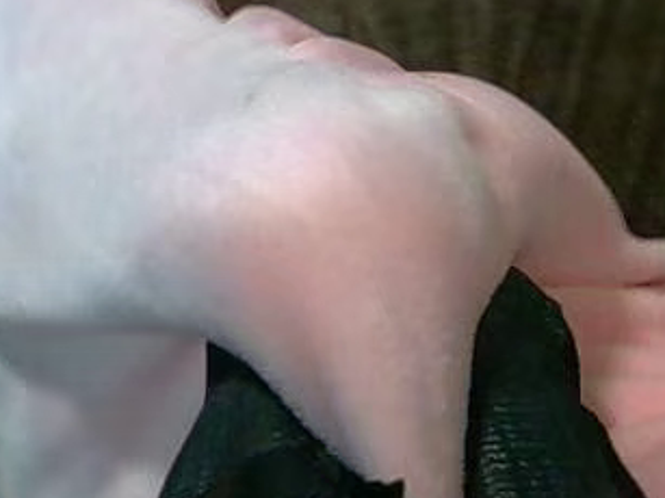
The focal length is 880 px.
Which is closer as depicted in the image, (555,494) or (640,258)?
(555,494)

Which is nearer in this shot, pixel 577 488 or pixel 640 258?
pixel 577 488

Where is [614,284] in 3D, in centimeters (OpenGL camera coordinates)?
(4.1, -0.5, -13.1)

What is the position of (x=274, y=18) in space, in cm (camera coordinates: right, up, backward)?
(-0.9, 3.5, -13.3)

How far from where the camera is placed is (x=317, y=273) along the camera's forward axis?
0.06 metres

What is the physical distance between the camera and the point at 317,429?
2.41 inches

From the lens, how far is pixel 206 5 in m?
0.14

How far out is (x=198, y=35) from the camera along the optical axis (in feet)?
0.39

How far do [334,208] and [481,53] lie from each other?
76.0 centimetres

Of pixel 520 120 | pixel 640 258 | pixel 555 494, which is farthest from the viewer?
pixel 640 258

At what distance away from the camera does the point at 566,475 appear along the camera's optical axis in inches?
2.42

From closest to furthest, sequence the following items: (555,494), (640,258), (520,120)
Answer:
(555,494) → (520,120) → (640,258)

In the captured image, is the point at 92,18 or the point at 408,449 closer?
the point at 408,449

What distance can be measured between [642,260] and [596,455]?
77mm

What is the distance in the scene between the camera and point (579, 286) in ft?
0.41

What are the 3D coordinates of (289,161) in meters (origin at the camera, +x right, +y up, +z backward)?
(-0.003, 0.007, -0.066)

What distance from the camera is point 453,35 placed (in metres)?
0.80

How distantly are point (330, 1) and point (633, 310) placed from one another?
71.0cm

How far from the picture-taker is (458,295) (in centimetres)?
6.7

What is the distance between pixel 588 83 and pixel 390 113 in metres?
0.71

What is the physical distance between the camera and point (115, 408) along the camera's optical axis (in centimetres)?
11.7

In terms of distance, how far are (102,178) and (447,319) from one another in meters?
0.05
